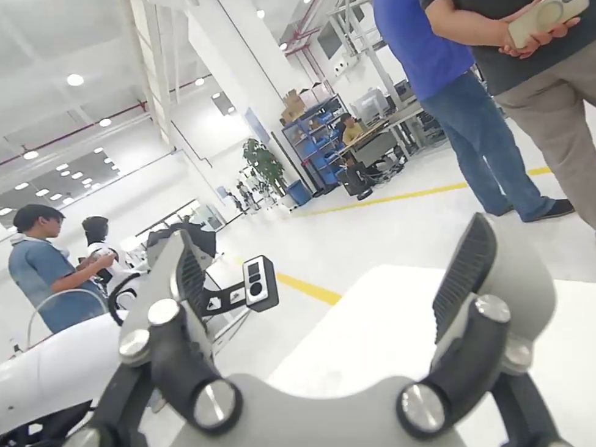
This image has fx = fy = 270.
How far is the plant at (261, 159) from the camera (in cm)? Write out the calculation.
Real size ≈ 124.4 cm
Opposite edges: (245, 143), (285, 183)
Size in pixels = sqrt((285 - 245)^2 + (183 - 143)^2) = 57 px
Distance = focal length * real size / size in pixels = 270 * 124.4 / 57 = 589.3 cm
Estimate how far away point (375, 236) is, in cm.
258.0
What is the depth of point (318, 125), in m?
5.291
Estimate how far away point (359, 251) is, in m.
2.497
